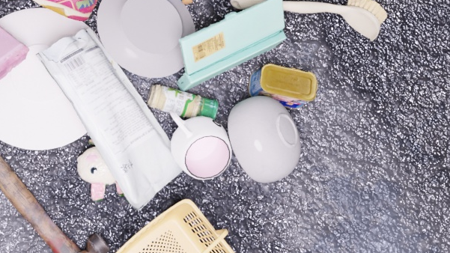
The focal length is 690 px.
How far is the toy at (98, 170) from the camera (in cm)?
103.9
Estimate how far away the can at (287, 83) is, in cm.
111.9
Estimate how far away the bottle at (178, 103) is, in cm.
109.0
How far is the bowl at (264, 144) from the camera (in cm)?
105.2
